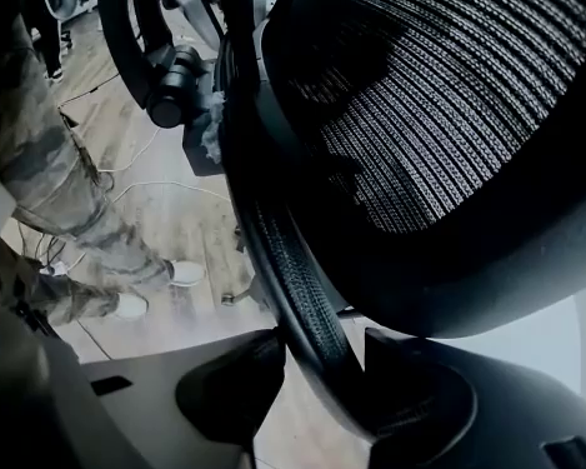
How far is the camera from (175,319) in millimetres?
752

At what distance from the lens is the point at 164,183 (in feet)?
3.164

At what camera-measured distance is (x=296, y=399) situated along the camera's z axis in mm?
813

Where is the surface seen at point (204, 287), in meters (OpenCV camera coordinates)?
(-0.433, 0.251, 0.874)

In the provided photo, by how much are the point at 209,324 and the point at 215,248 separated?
38.0 centimetres

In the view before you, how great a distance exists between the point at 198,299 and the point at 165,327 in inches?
7.52

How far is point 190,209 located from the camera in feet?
3.251

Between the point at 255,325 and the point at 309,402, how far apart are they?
1.736ft

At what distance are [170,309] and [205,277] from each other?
22.1 cm

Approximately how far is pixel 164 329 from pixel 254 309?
434 mm

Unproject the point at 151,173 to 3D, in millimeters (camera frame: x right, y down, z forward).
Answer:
(-813, -341, 945)

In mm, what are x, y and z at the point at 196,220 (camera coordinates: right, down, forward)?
(-522, -73, 985)

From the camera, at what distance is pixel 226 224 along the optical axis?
1.066 meters

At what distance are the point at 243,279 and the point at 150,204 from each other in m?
0.628

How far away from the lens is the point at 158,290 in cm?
76.2

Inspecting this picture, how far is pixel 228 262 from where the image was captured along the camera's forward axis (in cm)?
98.2

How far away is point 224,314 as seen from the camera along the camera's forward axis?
86.5 centimetres

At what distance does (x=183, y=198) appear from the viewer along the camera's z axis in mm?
992
